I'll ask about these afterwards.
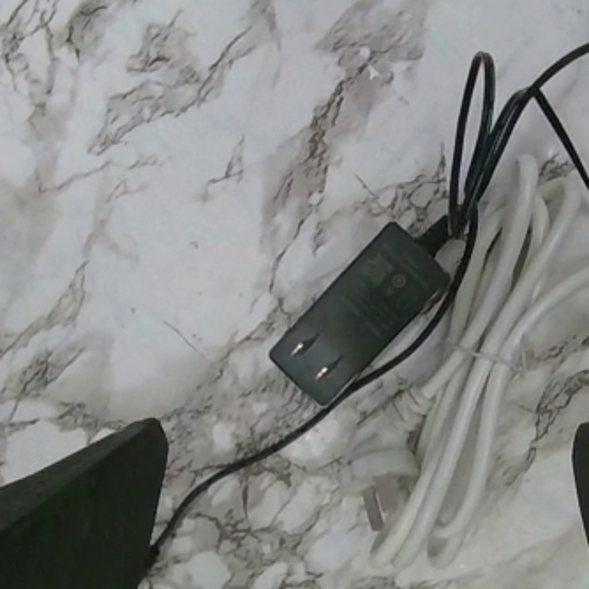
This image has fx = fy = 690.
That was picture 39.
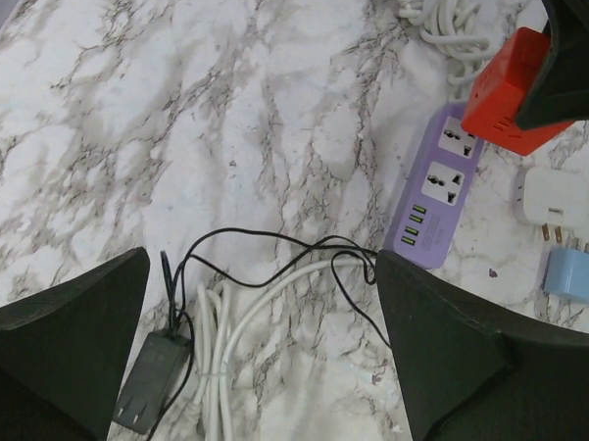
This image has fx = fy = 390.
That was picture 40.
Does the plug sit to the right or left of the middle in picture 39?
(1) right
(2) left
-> (1)
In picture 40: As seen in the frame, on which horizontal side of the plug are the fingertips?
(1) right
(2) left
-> (1)
